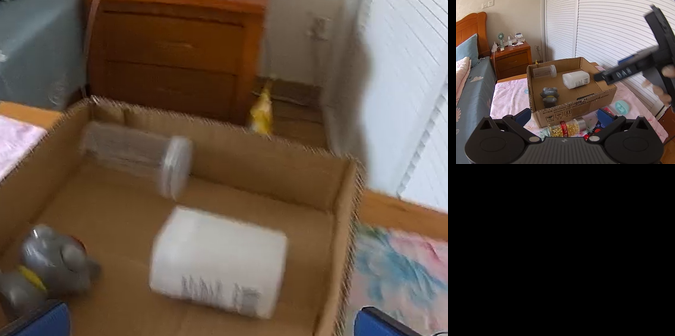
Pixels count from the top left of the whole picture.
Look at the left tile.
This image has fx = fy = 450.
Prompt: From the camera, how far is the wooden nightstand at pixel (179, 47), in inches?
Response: That's 44.1 inches.

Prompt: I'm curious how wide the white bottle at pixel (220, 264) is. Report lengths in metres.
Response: 0.087 metres or so.

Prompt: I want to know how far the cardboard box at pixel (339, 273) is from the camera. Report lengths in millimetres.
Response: Looks like 277 millimetres.

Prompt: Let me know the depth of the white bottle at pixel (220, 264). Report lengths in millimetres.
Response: I'd estimate 284 millimetres.

